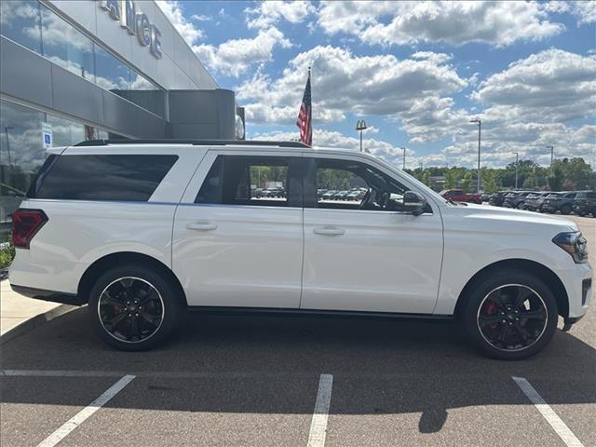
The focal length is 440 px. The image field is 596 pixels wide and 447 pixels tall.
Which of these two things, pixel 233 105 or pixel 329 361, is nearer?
pixel 329 361

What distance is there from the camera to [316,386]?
11.8 feet

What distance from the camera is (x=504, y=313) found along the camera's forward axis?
13.4 ft

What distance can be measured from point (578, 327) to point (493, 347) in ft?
5.77

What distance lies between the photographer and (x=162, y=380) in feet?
12.3

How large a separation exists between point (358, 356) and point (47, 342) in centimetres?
321

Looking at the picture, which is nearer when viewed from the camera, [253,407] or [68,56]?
[253,407]

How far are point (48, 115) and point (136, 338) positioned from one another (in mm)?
10162

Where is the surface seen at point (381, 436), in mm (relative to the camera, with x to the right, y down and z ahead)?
(554, 1414, 2955)

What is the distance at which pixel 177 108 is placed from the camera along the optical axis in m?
23.8

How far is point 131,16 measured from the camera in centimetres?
1733

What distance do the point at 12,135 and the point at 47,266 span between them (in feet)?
25.9

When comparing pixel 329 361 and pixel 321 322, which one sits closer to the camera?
pixel 329 361

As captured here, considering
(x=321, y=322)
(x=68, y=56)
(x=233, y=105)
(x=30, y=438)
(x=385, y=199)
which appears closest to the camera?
(x=30, y=438)

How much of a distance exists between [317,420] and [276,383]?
635 millimetres

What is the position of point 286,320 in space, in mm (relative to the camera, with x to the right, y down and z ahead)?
(-138, 1154, 5273)

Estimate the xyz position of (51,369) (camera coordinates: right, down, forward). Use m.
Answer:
(-2.20, 1.30, 3.98)

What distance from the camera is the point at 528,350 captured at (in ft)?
13.5

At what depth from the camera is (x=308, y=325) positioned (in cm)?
510

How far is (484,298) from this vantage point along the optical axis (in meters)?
4.04

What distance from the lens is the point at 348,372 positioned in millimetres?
3867

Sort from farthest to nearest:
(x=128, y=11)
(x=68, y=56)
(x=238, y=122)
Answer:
(x=238, y=122) > (x=128, y=11) > (x=68, y=56)

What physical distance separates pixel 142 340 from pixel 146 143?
195 cm
